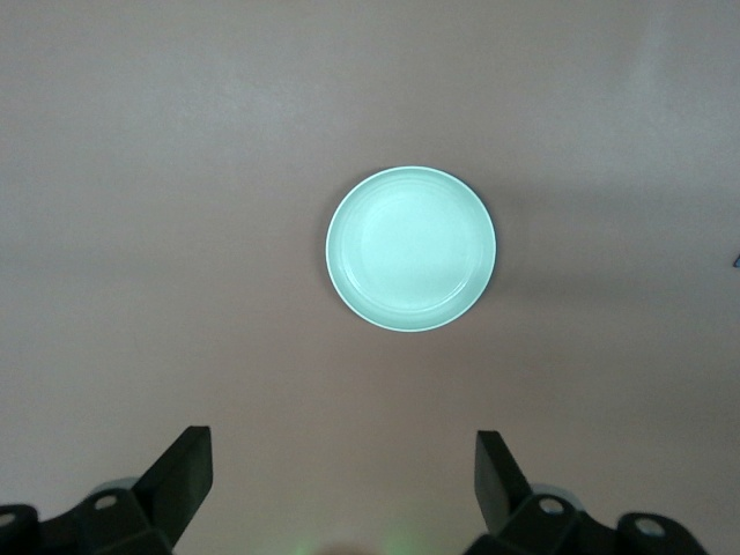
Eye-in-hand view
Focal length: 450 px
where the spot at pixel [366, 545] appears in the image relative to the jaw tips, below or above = below
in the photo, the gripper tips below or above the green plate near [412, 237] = below
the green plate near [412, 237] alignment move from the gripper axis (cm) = 5.7 to the right, then 8.3 up
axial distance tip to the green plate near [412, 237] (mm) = 393
